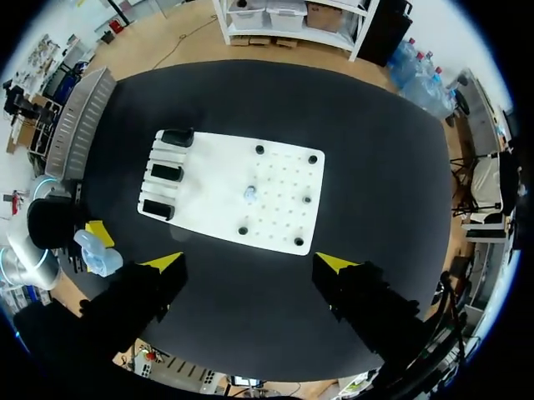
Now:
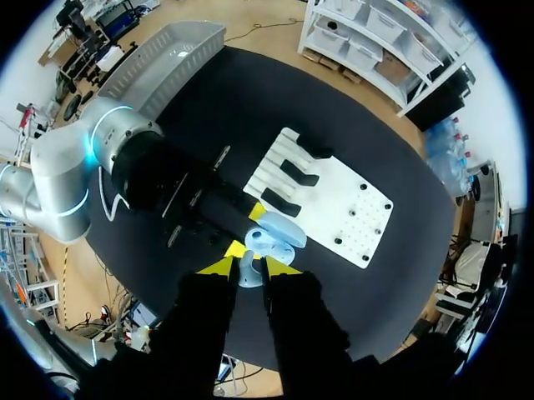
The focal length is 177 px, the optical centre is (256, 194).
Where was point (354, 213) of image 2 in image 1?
[257, 189]
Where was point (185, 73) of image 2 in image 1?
[90, 125]
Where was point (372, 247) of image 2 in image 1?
[307, 222]
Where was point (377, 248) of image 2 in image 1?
[317, 222]
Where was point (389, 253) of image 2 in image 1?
[346, 222]
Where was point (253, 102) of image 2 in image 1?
[135, 122]
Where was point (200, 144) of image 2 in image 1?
[108, 180]
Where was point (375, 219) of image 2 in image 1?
[299, 184]
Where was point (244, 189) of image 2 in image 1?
[138, 207]
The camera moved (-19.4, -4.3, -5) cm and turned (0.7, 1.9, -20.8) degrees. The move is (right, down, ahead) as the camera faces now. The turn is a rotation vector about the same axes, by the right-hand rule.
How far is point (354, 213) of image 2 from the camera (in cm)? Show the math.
Match in image 1: (257, 189)
Lens distortion: too large to triangulate
Depth ≈ 29.8 cm
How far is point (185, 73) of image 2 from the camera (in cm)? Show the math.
Match in image 1: (90, 125)
Lens distortion: too large to triangulate
Depth ≈ 32.4 cm
